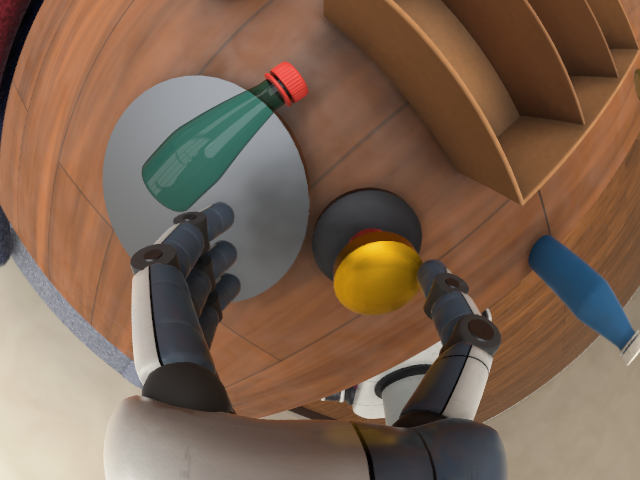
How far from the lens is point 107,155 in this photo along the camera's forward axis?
5.27 inches

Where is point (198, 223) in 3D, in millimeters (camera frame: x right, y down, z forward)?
(-52, -7, 96)

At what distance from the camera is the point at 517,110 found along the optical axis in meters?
0.129

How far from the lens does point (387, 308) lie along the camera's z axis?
146 mm

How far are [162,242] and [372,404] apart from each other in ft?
2.605

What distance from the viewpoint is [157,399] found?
0.098 ft

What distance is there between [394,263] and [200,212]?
10.4 cm

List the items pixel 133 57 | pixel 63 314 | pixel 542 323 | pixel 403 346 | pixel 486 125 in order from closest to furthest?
pixel 486 125
pixel 133 57
pixel 403 346
pixel 63 314
pixel 542 323

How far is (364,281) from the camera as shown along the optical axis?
0.446 feet

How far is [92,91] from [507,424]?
4543 millimetres

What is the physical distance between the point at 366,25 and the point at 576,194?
274 mm

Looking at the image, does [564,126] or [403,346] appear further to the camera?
[403,346]

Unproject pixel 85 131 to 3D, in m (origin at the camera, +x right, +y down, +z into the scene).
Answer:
(-0.227, -0.105, 0.140)

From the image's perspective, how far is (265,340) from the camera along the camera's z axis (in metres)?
0.248

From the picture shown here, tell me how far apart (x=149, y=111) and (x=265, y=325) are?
21.8 cm

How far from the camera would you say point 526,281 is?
110.4 centimetres

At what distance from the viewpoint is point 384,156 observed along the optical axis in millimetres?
159

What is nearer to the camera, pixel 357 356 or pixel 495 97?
pixel 495 97

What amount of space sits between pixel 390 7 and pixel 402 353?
0.306m

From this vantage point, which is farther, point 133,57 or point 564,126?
point 133,57

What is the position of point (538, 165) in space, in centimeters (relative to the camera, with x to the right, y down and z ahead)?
(12.4, -4.2, 9.4)

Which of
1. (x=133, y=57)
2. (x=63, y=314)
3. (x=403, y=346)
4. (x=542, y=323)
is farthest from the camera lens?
(x=542, y=323)

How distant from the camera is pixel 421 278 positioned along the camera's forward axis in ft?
0.413
